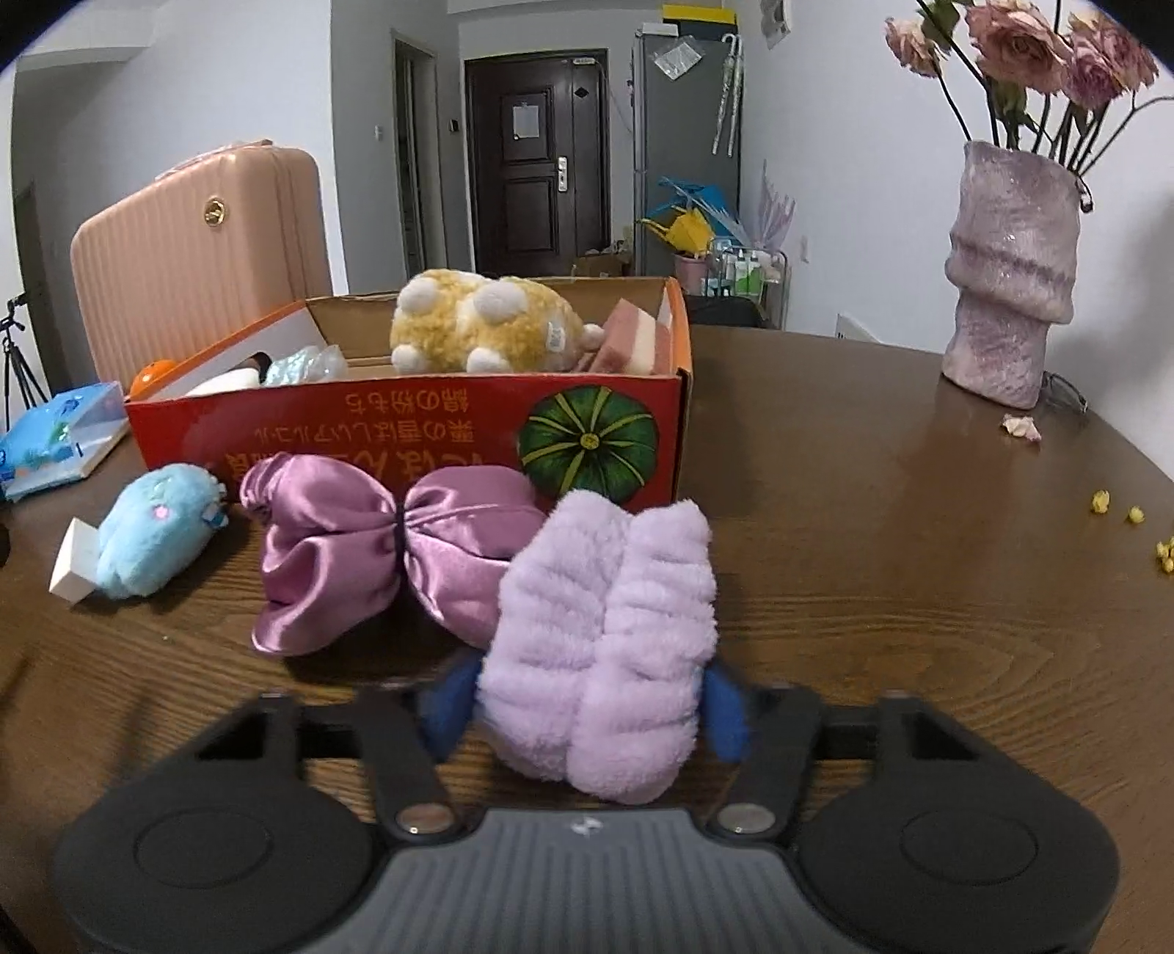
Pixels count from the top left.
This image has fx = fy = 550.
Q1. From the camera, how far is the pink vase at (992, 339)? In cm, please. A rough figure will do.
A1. around 37 centimetres

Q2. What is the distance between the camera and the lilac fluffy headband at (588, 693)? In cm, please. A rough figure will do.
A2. around 13 centimetres

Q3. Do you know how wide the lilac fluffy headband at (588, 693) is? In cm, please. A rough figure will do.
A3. around 5 centimetres

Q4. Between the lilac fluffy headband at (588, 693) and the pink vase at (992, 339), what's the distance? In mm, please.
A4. around 488 millimetres

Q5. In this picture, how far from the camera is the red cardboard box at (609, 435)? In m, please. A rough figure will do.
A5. around 0.22 metres

